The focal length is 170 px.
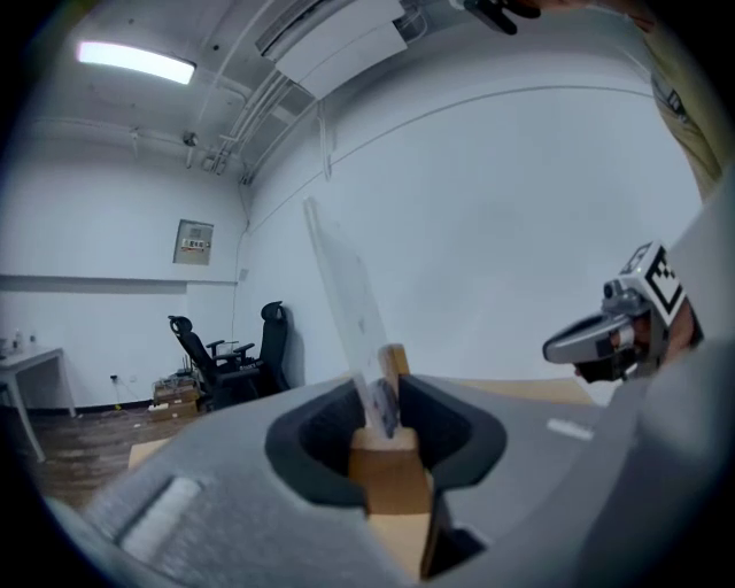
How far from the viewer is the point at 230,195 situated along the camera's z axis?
1.795 m

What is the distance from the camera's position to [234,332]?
1.828 m

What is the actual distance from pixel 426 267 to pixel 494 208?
366mm

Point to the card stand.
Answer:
[391,459]

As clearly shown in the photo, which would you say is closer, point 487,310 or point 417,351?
point 487,310

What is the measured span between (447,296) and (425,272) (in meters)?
0.138

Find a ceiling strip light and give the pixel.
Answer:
(136, 61)

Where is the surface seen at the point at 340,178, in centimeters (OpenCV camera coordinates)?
(-21.5, -75.8, 102.4)

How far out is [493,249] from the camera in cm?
56.8

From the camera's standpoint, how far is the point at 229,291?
1837mm

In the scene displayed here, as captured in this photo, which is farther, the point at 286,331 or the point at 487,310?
the point at 286,331

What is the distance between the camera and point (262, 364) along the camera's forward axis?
1.056 metres

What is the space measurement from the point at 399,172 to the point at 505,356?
967 millimetres

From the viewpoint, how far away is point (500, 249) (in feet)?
1.814

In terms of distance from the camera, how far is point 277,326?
1219 mm

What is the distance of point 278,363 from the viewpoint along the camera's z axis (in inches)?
42.83

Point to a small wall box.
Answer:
(194, 241)

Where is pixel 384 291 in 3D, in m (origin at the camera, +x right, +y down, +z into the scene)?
(0.055, -0.005, 0.835)

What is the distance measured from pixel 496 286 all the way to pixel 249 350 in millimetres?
2330

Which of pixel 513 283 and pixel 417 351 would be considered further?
pixel 417 351
